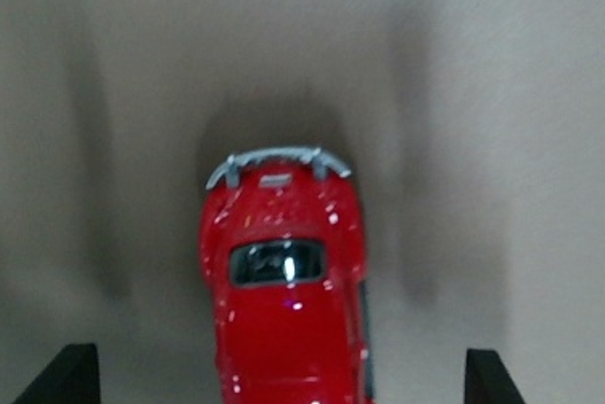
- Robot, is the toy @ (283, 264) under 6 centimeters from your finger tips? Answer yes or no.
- Yes.
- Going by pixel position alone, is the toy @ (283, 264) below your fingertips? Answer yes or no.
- No.
